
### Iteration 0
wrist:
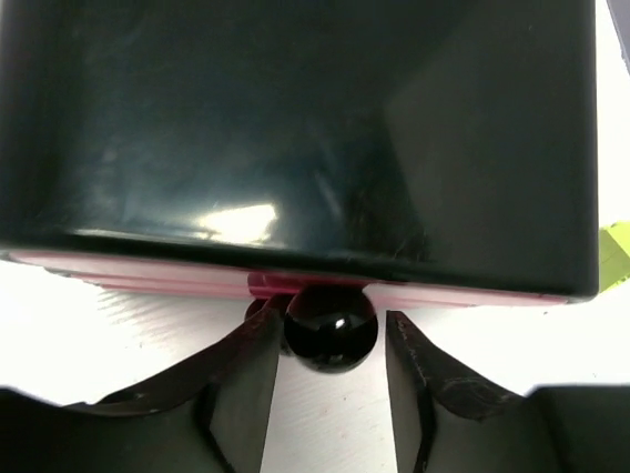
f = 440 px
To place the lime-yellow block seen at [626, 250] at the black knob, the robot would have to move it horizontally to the left in the image.
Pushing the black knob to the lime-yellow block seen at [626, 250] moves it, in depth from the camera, farther

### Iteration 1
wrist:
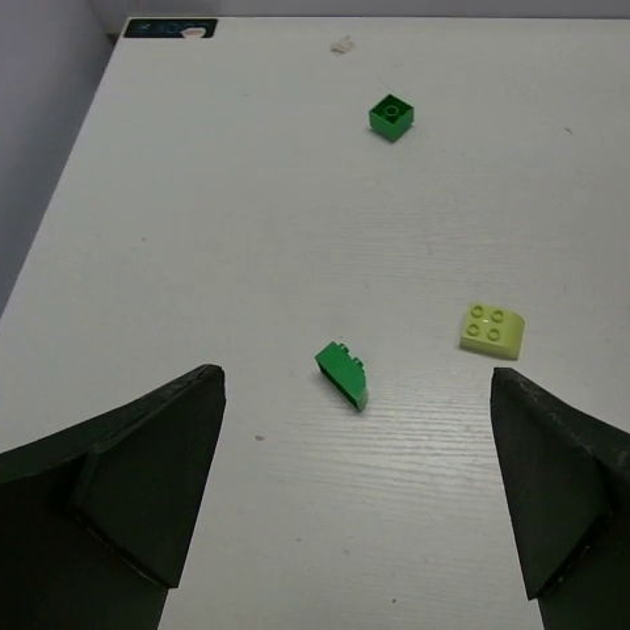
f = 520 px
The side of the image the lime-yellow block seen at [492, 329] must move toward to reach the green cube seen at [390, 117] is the left.
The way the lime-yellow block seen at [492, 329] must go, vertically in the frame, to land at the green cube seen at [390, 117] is up.

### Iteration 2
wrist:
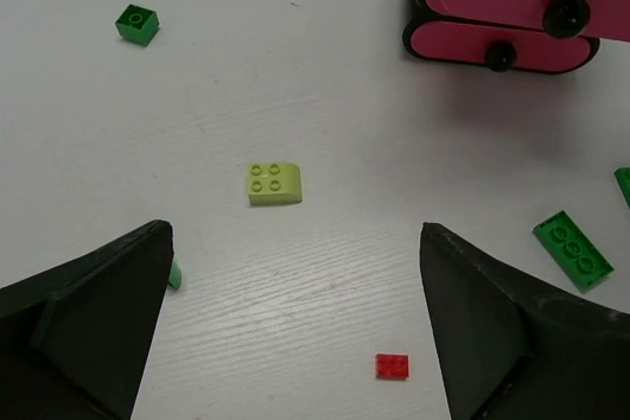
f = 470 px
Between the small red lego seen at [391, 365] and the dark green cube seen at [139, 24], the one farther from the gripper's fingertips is the dark green cube.
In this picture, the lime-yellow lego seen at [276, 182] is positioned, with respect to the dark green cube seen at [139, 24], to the right.
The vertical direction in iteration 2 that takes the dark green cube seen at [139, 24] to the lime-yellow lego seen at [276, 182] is down.
